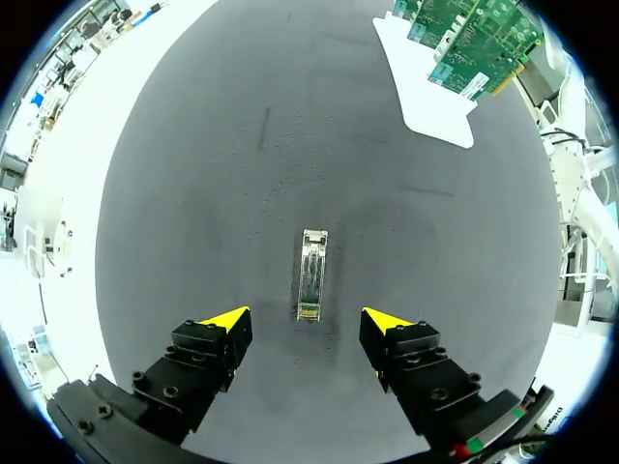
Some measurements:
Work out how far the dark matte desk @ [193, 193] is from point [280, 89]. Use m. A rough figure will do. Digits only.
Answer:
0.11
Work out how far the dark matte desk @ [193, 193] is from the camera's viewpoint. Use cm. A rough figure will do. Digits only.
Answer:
13
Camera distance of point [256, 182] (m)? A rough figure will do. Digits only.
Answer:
0.13
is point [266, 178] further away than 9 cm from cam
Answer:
yes
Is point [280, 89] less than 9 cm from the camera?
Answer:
no
